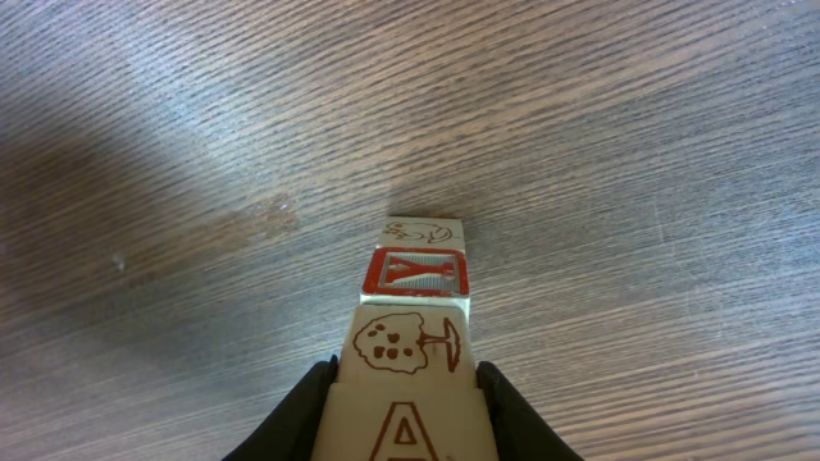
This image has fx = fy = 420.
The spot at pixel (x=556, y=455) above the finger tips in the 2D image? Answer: no
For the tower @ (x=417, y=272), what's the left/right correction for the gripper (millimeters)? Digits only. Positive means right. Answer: +3
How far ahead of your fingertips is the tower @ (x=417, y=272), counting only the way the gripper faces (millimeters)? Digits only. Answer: 35
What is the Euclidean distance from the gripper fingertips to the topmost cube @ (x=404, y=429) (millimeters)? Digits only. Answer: 25
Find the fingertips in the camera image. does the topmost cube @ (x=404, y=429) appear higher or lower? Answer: lower
